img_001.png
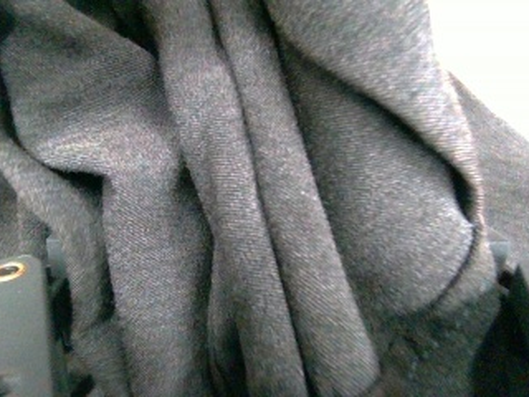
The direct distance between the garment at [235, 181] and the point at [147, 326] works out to 3.4 cm.
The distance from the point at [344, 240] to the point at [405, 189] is 1.5 cm.
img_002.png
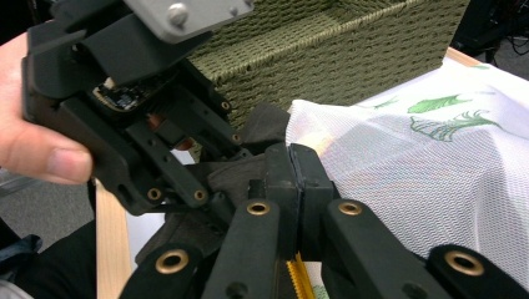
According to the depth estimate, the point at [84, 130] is 8.8 cm from the camera.
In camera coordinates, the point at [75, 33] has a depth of 8.7 cm.
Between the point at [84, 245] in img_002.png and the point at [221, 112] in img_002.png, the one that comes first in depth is the point at [221, 112] in img_002.png.
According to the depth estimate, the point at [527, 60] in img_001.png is 23.5 cm from the camera.
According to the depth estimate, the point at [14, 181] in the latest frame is 128.9 cm from the camera.
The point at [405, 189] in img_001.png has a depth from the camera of 6.8 cm.
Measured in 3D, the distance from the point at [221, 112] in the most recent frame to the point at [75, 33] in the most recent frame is 9.1 cm.
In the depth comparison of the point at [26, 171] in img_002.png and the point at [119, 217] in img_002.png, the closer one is the point at [26, 171] in img_002.png.
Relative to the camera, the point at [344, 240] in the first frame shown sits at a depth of 7.1 cm.
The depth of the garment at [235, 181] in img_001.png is 7.0 cm.
